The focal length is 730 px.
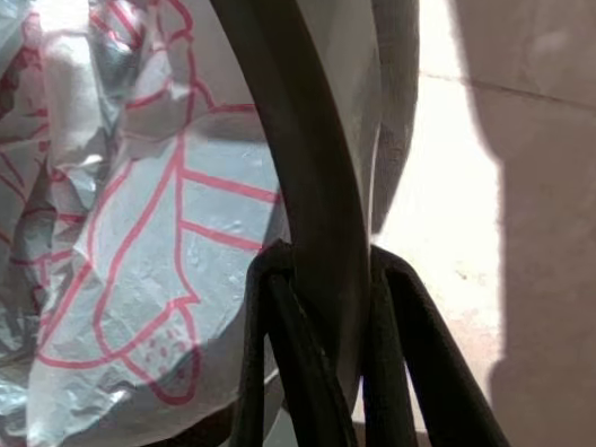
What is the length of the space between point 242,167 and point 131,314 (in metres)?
0.055

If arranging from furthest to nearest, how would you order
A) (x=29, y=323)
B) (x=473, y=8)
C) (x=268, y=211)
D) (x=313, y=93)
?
(x=473, y=8) > (x=29, y=323) > (x=268, y=211) > (x=313, y=93)

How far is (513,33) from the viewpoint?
1.368 feet

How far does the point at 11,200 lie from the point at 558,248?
374 millimetres

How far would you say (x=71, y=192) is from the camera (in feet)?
0.919

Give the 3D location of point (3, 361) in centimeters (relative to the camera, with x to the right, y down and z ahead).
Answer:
(-9.7, 4.6, 23.5)

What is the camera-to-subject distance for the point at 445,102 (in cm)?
44.6

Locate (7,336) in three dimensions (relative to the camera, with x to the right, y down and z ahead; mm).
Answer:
(-97, 38, 240)

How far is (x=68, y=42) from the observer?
29.6 centimetres

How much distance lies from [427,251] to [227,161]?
0.345 meters

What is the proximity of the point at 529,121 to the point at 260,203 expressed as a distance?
0.305 m

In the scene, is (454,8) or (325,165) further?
(454,8)

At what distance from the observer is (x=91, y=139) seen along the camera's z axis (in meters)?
0.290

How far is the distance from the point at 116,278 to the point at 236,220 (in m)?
0.046

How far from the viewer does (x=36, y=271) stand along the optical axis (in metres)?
0.255

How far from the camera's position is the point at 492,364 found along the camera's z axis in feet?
1.906

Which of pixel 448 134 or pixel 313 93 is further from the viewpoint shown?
pixel 448 134

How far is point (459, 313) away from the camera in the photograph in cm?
55.0

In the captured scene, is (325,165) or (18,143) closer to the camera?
(325,165)

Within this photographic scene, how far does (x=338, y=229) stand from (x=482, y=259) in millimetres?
439

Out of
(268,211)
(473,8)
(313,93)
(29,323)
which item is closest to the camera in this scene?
(313,93)

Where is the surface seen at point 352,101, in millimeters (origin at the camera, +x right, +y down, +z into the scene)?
(7, -16, 100)

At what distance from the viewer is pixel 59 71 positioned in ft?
0.970
